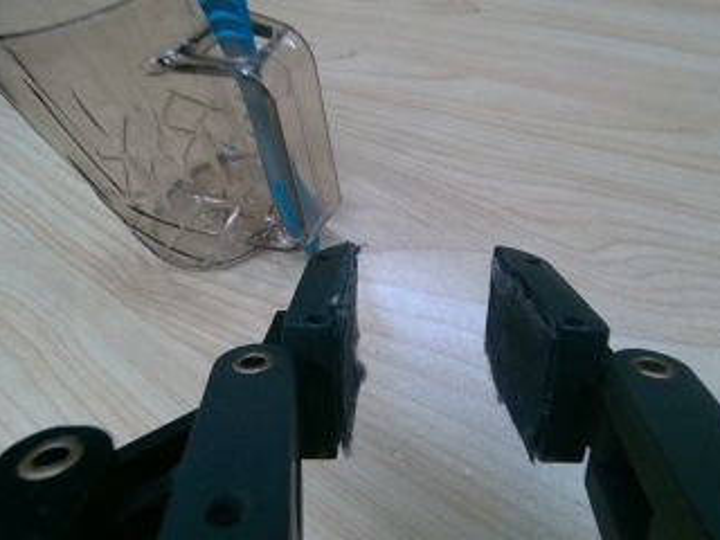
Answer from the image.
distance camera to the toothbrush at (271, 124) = 131 millimetres
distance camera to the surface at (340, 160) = 223 millimetres
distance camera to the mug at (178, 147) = 149 millimetres
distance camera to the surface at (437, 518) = 130 millimetres
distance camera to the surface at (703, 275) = 157 millimetres
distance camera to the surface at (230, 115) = 144 millimetres
